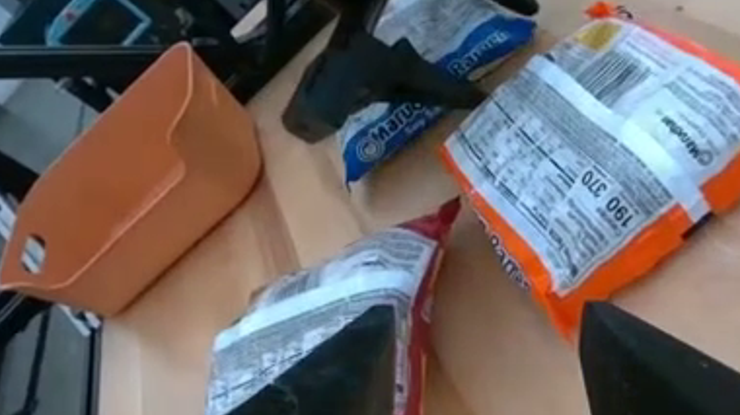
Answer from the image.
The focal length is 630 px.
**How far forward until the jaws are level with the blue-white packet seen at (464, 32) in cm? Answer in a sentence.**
The approach-axis offset between the TCP and the blue-white packet seen at (464, 32) is 28.0 centimeters.

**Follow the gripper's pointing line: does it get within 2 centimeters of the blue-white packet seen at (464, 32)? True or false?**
False.

